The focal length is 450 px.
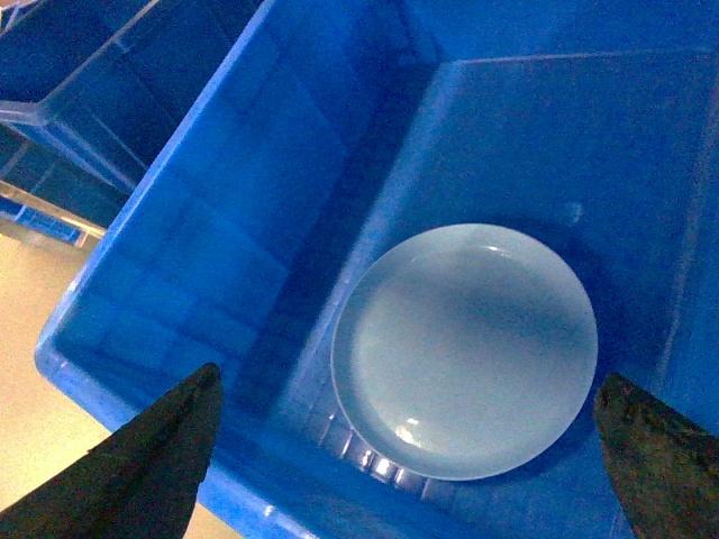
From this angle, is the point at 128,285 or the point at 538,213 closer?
the point at 128,285

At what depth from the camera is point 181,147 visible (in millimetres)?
311

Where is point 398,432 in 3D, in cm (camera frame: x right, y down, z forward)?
(2.2, 10.8, 31.5)

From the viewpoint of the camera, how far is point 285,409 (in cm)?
36.7

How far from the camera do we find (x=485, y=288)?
1.134 ft

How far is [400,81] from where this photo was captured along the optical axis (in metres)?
0.499

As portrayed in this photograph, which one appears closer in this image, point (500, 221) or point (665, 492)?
point (665, 492)

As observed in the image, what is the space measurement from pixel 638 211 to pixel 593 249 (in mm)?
44

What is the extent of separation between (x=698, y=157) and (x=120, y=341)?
0.430 meters

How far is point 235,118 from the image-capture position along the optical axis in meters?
0.344

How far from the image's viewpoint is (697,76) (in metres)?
0.356

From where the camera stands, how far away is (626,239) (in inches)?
12.86

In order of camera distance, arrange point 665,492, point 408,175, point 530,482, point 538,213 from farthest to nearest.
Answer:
point 408,175 → point 538,213 → point 530,482 → point 665,492

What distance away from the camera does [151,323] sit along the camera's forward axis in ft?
1.030

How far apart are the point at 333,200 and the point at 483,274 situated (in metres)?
0.182

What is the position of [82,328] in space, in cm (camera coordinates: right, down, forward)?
(-17.4, 3.0, 27.5)

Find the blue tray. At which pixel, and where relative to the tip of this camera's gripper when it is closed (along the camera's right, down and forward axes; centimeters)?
(506,146), offset (11.8, -14.4, 30.8)
